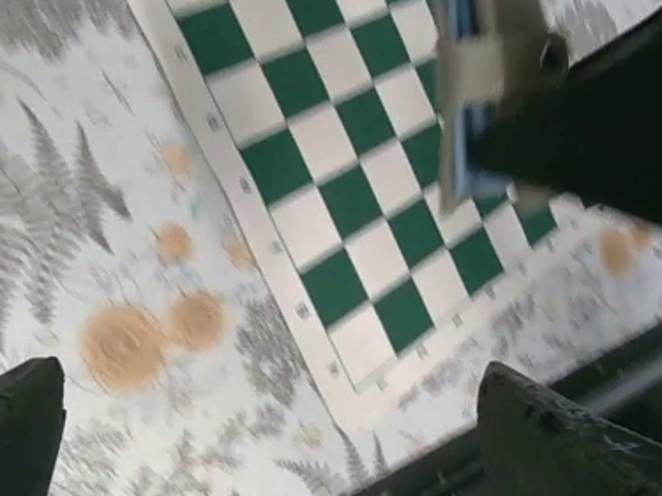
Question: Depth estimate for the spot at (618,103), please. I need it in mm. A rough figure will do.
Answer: Approximately 255 mm

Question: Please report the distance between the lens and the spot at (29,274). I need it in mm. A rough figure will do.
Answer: Approximately 323 mm

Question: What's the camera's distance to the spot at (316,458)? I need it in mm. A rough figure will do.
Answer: Approximately 401 mm

